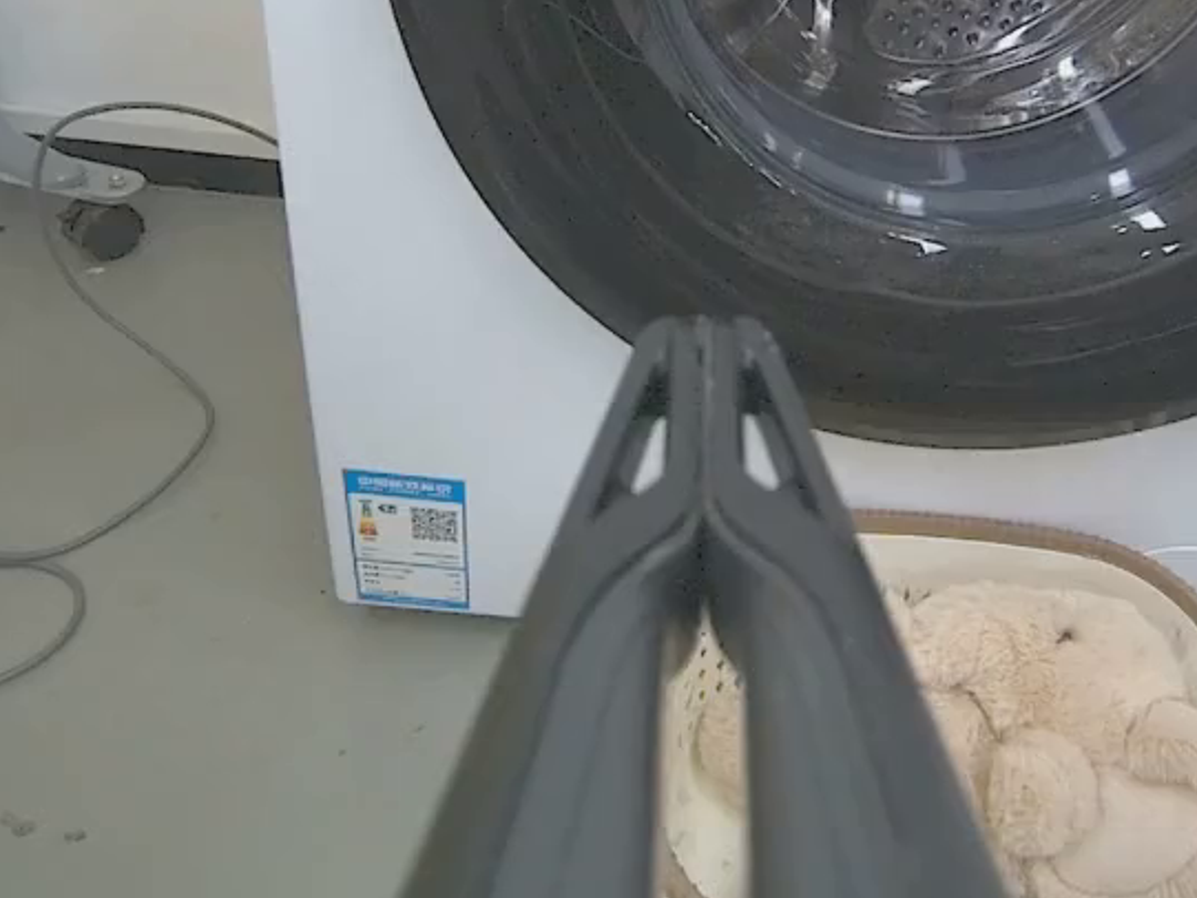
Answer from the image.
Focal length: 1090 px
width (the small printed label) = 6.8 centimetres
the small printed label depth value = 62.0 centimetres
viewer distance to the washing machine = 49.7 centimetres
